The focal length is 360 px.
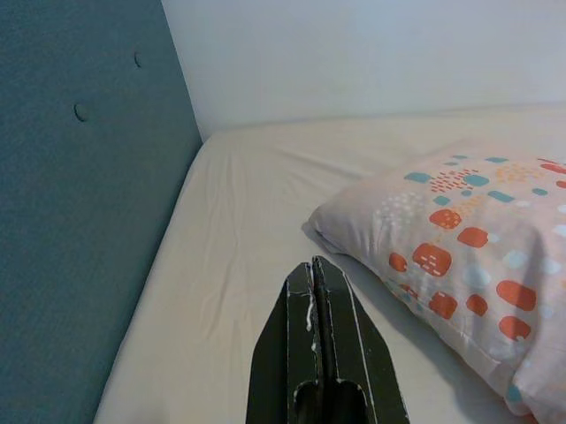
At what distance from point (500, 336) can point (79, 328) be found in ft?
1.47

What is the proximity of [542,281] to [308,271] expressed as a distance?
13.95 inches

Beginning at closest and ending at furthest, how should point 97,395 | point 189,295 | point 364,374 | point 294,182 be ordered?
1. point 364,374
2. point 97,395
3. point 189,295
4. point 294,182

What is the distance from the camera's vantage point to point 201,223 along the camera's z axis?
0.67 metres

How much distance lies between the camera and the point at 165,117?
0.74 m

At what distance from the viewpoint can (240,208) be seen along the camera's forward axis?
0.70 metres

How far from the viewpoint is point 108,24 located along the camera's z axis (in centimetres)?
53.9

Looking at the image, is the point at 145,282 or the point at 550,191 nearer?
the point at 550,191

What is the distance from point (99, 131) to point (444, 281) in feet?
1.56

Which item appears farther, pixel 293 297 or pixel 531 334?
pixel 531 334

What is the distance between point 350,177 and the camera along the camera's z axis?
2.500ft

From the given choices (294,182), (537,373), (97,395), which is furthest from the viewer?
(294,182)

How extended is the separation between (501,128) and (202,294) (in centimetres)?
80.0

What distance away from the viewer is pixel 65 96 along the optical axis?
1.392ft

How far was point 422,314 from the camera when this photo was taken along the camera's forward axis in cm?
42.9

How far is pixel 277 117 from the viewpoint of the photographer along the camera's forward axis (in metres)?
0.95

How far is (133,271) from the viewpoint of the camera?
0.55 m

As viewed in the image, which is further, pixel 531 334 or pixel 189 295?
pixel 189 295

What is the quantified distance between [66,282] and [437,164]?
513mm

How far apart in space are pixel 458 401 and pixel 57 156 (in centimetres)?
51.4

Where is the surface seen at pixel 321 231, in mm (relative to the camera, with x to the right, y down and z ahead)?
(62, 34, 599)

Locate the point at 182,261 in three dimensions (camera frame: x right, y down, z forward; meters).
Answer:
(-0.165, 0.081, 0.593)

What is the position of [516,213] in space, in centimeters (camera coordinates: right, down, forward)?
(26.7, 0.2, 41.5)
